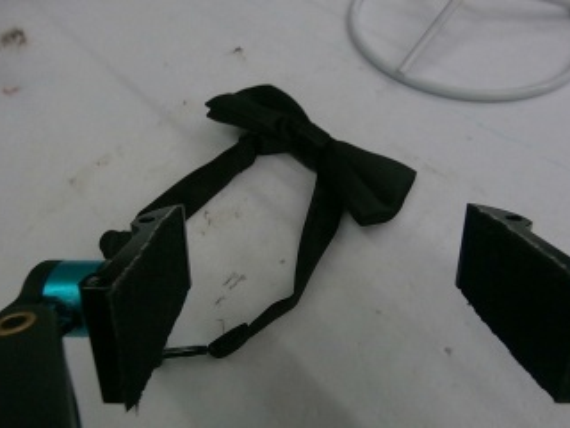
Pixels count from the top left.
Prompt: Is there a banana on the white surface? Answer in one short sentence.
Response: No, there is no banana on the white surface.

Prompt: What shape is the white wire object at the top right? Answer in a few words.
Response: A round ring

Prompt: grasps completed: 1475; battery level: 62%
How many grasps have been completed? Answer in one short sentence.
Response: 1475 grasps have been completed.

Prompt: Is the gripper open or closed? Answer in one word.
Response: Open

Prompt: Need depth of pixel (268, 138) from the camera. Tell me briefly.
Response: 18.1cm or so.

